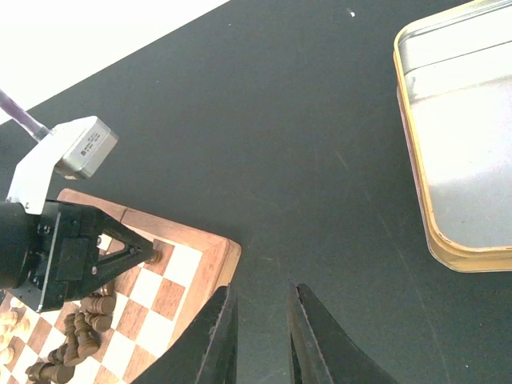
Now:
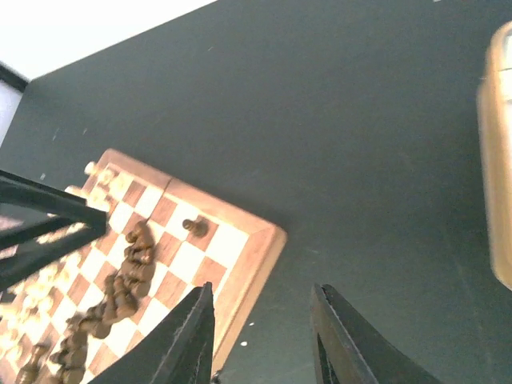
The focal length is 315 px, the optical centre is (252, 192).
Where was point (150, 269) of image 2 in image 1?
[109, 301]
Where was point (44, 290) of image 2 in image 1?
[3, 342]
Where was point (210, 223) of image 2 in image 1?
[165, 246]
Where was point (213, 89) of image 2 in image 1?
[162, 118]
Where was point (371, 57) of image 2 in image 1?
[301, 70]
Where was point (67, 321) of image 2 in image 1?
[27, 371]
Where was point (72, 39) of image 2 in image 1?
[24, 88]
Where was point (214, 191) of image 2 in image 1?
[170, 215]
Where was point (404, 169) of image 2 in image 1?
[341, 167]
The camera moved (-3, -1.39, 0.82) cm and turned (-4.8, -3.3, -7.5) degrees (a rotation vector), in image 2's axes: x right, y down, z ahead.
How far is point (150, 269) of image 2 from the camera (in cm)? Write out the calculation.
In image 1: (109, 301)
Lens distortion: small
Without the rotation = (109, 301) rotated by (4.8, 3.3, 7.5) degrees = (123, 253)
Parallax in x = 123 - 150 = -27 px
Pixels from centre = 123 - 252 = -129 px
Depth = (focal length * move right - pixels from centre * move ahead) / parallax = (315 * (-3) - (-129) * 0.82) / (-27) = (-945 - (-105.78)) / (-27) = -839.22 / (-27) = 31.1 cm
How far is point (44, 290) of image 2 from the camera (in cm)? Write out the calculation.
In image 1: (3, 342)
Lens distortion: small
Without the rotation = (3, 342) rotated by (4.8, 3.3, 7.5) degrees = (24, 276)
Parallax in x = 24 - 44 = -20 px
Pixels from centre = 24 - 252 = -228 px
Depth = (focal length * move right - pixels from centre * move ahead) / parallax = (315 * (-3) - (-228) * 0.82) / (-20) = (-945 - (-186.96)) / (-20) = -758.04 / (-20) = 37.9 cm
